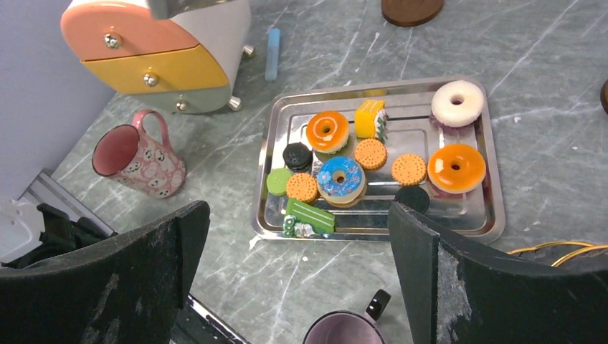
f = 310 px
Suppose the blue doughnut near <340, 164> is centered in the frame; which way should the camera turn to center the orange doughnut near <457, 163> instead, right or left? right
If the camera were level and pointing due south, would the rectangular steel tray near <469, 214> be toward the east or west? west
